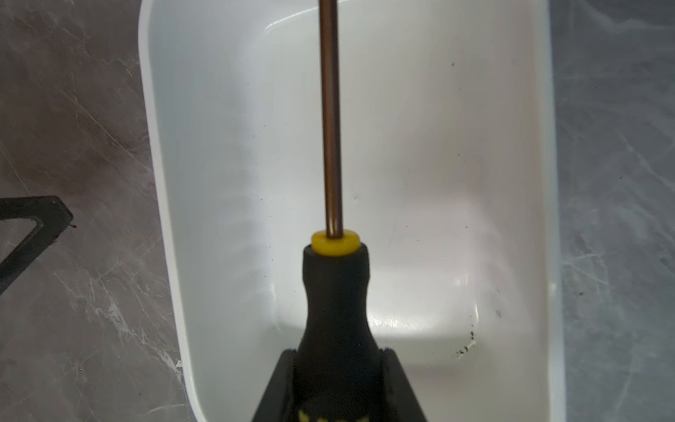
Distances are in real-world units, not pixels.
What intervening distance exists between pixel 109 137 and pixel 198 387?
192mm

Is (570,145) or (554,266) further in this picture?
(570,145)

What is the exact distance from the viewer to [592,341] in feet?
0.51

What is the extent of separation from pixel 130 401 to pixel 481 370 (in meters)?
0.28

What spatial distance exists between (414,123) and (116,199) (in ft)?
0.77

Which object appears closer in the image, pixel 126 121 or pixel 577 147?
pixel 577 147

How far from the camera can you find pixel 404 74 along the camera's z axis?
16.4cm

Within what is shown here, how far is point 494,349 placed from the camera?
0.15 metres

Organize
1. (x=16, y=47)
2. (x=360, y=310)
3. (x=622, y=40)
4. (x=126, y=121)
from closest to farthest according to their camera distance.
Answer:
1. (x=360, y=310)
2. (x=622, y=40)
3. (x=126, y=121)
4. (x=16, y=47)

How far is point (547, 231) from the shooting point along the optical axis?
0.10 meters

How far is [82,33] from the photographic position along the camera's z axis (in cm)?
22.6

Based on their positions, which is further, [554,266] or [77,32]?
[77,32]

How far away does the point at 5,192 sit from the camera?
268 mm

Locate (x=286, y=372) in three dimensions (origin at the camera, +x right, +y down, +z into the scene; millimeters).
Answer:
(-14, 42, 83)

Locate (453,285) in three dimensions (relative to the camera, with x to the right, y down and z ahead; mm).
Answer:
(70, 41, 173)

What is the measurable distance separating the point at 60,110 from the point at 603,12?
0.37 metres

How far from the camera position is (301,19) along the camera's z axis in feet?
0.57

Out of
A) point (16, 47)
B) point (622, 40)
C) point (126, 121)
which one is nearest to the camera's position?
point (622, 40)

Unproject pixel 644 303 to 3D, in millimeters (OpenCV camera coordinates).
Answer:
(159, 45, 146)

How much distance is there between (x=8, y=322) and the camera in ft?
0.94

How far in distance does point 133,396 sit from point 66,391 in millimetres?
77

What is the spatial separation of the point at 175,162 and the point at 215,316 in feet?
0.26

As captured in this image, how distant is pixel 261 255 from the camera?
194 mm
